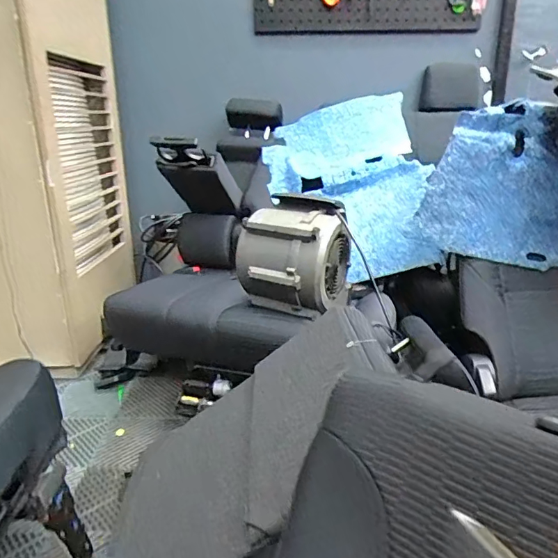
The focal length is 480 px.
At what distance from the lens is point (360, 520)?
0.456m

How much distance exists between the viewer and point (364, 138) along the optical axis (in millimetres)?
1647

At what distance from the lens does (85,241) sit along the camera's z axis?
153.3 centimetres

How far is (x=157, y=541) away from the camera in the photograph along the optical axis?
0.748 meters

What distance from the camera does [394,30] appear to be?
69.62 inches

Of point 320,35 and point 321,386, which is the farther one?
point 320,35

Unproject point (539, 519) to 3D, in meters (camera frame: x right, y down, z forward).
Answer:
(0.199, 0.184, 0.369)

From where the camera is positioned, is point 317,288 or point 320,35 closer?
point 317,288

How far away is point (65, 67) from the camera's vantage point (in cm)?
138.4

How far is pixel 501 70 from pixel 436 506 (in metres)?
1.927

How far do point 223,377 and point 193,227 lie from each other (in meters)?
0.556

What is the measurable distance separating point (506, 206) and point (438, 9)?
37.55 inches

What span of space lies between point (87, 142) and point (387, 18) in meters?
1.147

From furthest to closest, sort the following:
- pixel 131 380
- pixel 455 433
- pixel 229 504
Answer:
1. pixel 131 380
2. pixel 229 504
3. pixel 455 433

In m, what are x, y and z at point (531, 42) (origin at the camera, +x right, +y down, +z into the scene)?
(0.978, -0.913, 1.866)

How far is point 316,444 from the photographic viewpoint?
1.644 feet

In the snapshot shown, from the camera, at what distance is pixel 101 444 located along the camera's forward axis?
1217 mm

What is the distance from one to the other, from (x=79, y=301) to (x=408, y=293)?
1.014 m

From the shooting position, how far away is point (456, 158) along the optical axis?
1202mm

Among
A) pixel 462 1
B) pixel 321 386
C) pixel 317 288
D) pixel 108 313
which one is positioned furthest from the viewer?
pixel 462 1

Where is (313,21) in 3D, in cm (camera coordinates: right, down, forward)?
(12.3, -91.9, 172.0)

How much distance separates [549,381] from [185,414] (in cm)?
91.8

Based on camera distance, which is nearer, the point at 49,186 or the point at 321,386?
the point at 321,386
